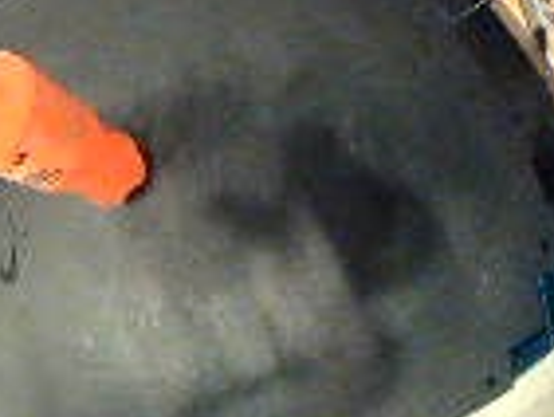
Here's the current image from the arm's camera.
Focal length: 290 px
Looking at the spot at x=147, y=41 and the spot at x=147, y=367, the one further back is the spot at x=147, y=41.
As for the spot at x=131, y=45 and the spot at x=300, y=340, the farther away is the spot at x=131, y=45.
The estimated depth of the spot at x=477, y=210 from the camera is 25.2 cm.
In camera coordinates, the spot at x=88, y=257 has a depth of 27.3 cm.
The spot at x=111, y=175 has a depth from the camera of 22.0 cm.
